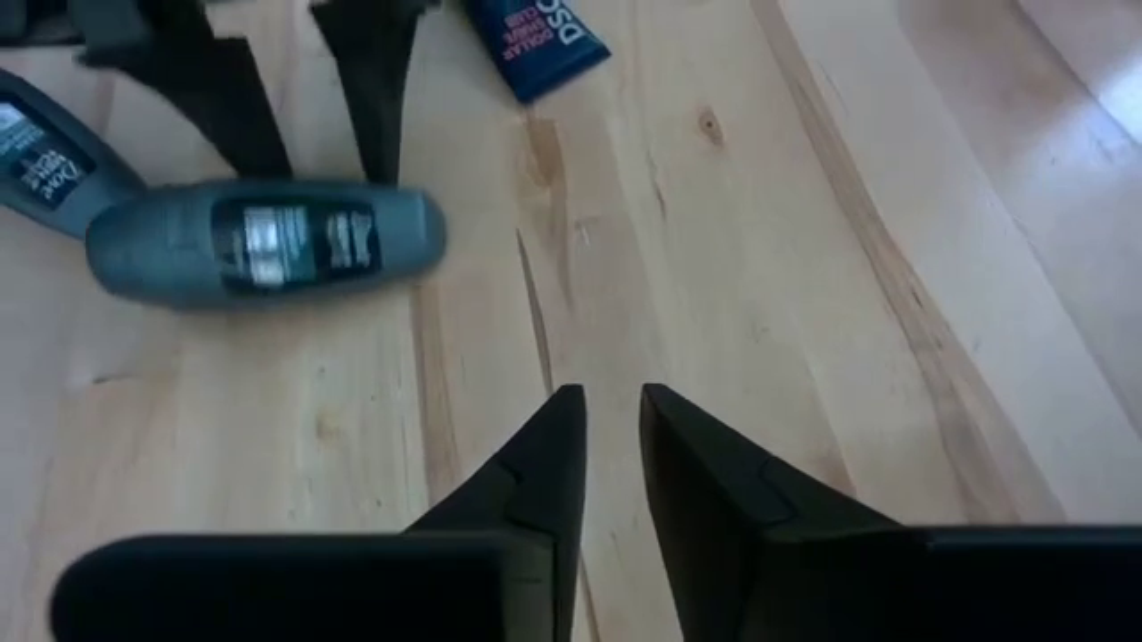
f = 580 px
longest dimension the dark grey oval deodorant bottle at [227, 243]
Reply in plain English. Probably 11.5cm.
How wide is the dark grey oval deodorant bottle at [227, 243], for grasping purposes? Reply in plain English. 3.9cm
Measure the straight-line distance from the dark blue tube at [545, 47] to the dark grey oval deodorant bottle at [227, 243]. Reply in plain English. Around 14.8cm.
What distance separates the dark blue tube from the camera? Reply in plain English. Maybe 24.5cm.
